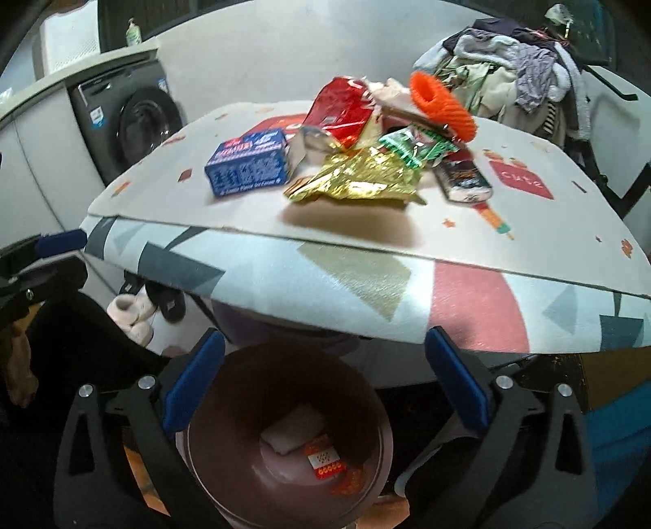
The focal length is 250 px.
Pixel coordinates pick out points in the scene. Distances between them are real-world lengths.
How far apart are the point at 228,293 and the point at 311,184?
0.398 feet

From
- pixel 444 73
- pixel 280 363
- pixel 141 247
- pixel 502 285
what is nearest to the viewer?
pixel 502 285

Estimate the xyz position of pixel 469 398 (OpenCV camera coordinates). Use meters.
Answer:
(0.048, 0.046, 0.064)

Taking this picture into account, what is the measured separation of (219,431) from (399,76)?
142.9 centimetres

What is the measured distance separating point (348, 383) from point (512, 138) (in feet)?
1.814

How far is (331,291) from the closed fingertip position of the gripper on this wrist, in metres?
0.042

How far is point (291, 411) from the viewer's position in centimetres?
41.8

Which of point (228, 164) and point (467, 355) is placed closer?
point (467, 355)

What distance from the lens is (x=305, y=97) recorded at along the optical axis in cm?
105.1

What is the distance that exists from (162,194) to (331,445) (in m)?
0.518

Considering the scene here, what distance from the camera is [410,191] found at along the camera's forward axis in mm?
195

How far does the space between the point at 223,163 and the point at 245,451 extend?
18.44 inches

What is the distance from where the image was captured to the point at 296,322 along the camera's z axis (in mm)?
167

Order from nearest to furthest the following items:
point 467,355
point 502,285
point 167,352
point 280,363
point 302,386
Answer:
1. point 467,355
2. point 502,285
3. point 280,363
4. point 302,386
5. point 167,352

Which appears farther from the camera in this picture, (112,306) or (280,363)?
(112,306)

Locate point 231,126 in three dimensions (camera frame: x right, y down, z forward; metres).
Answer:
(-0.197, -0.281, 0.444)

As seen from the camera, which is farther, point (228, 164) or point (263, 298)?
point (228, 164)

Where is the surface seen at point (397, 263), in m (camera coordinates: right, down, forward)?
(0.052, 0.002, 0.176)

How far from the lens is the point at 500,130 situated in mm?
400

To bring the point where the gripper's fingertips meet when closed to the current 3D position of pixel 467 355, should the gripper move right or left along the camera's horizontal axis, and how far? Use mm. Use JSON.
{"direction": "right", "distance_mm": 54}

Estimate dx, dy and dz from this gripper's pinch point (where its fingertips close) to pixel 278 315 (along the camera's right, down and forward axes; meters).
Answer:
(-0.034, 0.001, 0.040)

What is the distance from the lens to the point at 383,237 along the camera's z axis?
0.192m

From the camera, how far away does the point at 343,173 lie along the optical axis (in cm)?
21.9

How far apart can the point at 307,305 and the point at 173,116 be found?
1.343 metres

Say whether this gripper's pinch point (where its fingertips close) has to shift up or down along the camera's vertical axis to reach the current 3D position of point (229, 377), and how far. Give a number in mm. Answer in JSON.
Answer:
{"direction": "down", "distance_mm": 127}

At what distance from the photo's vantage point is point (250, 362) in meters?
0.309

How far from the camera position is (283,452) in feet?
1.249
